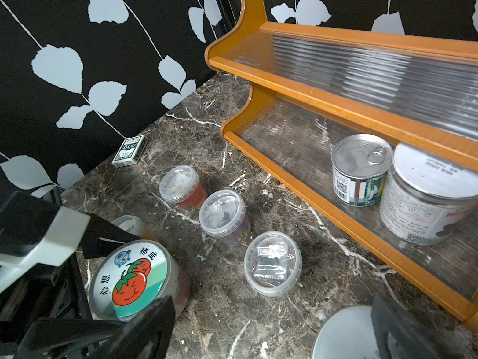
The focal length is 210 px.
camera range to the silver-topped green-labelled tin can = 27.2 cm
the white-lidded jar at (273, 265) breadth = 6.9 cm
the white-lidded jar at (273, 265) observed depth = 24.2 cm
